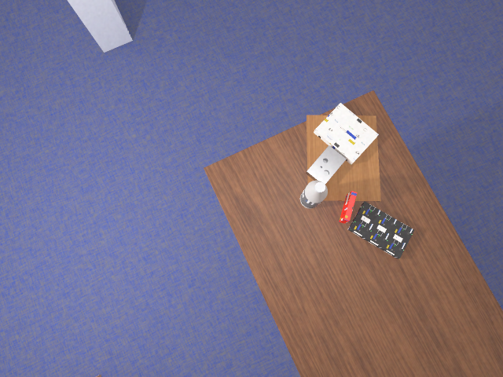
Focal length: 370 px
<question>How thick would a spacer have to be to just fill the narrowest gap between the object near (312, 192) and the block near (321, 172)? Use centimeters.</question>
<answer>roughly 3 centimeters</answer>
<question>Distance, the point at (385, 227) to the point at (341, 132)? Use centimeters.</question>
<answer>roughly 35 centimeters</answer>
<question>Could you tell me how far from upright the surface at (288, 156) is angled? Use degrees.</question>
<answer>roughly 90 degrees</answer>
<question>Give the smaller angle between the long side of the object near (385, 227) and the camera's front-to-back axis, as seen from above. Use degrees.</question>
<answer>roughly 58 degrees</answer>
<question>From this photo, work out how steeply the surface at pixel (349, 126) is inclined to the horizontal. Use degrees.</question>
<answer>roughly 0 degrees</answer>
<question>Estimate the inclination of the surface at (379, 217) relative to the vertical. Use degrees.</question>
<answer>roughly 90 degrees</answer>
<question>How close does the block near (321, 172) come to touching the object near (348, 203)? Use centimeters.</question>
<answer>roughly 8 centimeters</answer>
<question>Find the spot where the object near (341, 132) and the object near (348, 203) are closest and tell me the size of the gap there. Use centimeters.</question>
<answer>roughly 11 centimeters</answer>
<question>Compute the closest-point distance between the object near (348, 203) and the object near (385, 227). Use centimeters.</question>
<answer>roughly 2 centimeters</answer>
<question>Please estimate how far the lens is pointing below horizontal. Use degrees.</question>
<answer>roughly 79 degrees</answer>
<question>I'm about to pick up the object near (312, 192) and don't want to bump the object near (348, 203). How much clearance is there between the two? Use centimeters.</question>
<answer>roughly 8 centimeters</answer>
